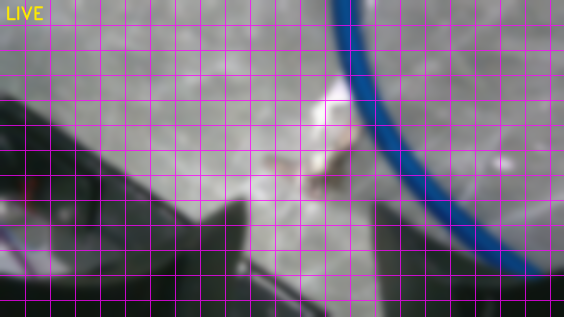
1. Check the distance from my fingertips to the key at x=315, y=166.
Estimated at 38 mm.
